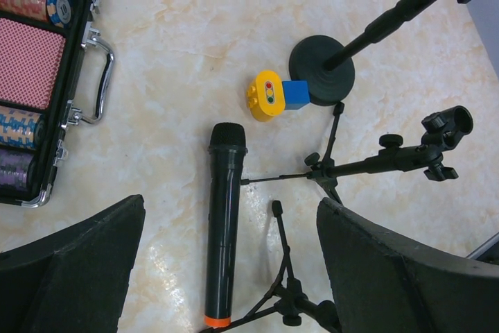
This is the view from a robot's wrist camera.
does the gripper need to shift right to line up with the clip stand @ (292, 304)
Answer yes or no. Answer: yes
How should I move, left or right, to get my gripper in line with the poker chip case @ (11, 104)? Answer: left
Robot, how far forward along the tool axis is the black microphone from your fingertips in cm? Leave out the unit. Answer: 16.4
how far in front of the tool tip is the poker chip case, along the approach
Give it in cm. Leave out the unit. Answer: 17.6
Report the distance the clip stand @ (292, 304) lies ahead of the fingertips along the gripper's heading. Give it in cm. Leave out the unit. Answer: 1.5
